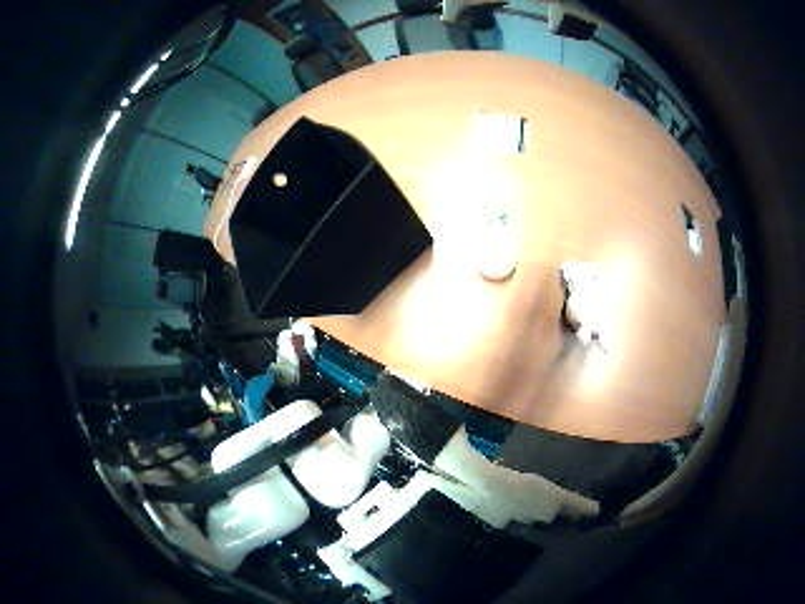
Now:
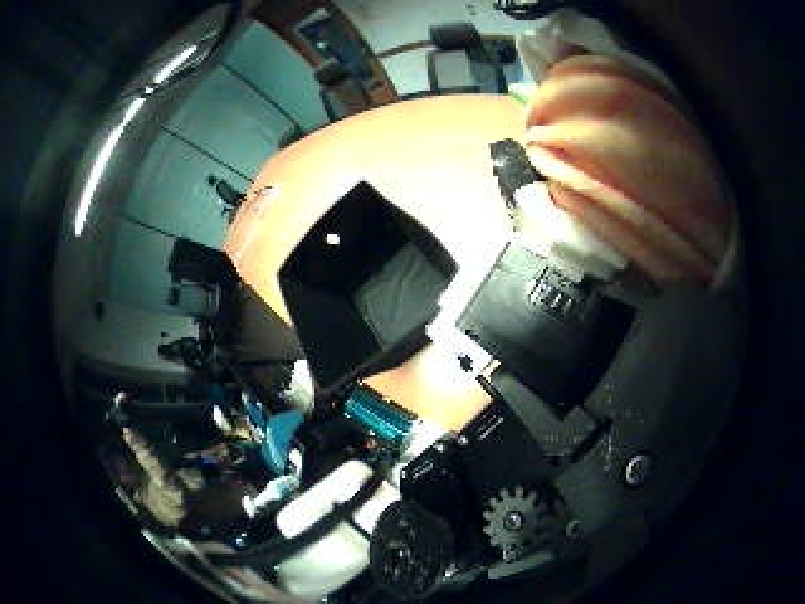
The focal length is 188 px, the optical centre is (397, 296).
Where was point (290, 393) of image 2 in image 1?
[276, 366]
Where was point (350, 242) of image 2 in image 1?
[300, 184]
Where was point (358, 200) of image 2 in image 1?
[300, 137]
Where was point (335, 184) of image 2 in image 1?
hidden
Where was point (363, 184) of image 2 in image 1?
[303, 120]
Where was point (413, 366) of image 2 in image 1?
[374, 310]
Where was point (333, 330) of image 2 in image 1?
[281, 271]
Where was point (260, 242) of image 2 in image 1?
hidden
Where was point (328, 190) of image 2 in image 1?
hidden
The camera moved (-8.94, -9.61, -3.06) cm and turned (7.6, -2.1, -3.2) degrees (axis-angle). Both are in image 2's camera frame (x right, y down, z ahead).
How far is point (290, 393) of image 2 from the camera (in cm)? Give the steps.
Match in image 1: (276, 366)
Lens distortion: too large to triangulate
Depth by eye ≈ 120.1 cm
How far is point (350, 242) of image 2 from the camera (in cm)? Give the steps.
Match in image 1: (300, 184)
Lens distortion: too large to triangulate
Depth by eye ≈ 45.2 cm
